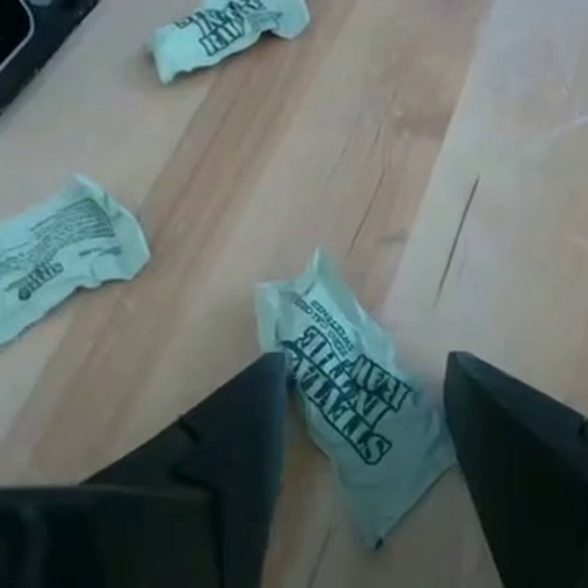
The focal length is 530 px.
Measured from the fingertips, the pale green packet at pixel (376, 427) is 0.4 inches away.
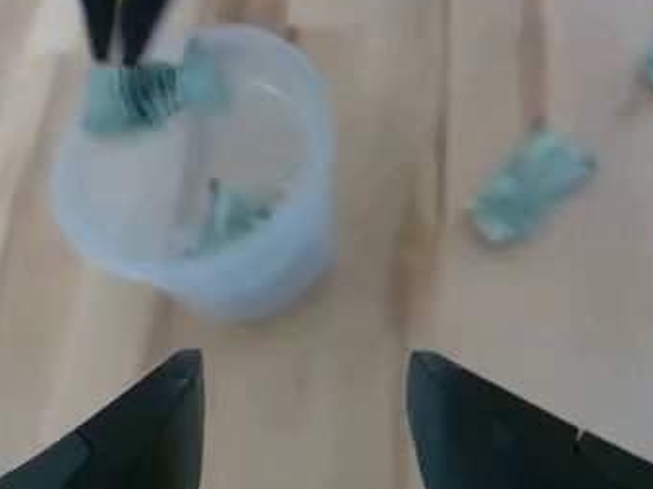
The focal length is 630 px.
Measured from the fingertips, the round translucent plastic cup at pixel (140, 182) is 7.8 inches away.
